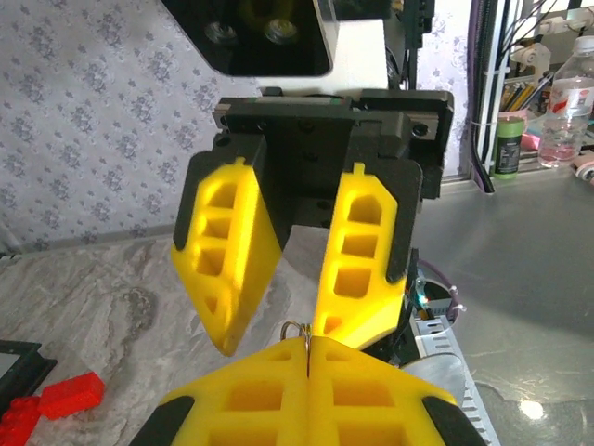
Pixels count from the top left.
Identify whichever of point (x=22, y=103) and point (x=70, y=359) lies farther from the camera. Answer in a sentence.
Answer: In terms of distance to the camera, between point (x=22, y=103) and point (x=70, y=359) the larger belongs to point (x=22, y=103).
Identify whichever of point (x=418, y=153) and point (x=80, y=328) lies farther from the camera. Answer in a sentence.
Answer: In terms of distance to the camera, between point (x=418, y=153) and point (x=80, y=328) the larger belongs to point (x=80, y=328).
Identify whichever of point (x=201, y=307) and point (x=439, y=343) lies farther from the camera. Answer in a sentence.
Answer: In terms of distance to the camera, between point (x=201, y=307) and point (x=439, y=343) the larger belongs to point (x=439, y=343).
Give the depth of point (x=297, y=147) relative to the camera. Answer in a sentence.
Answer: Point (x=297, y=147) appears at a camera distance of 5.7 inches.
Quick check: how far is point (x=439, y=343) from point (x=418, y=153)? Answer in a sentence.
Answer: The real-world distance between point (x=439, y=343) and point (x=418, y=153) is approximately 14.3 inches.
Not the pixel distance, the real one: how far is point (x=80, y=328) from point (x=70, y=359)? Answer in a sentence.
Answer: In the real scene, point (x=80, y=328) and point (x=70, y=359) are separated by 2.1 inches, point to point.
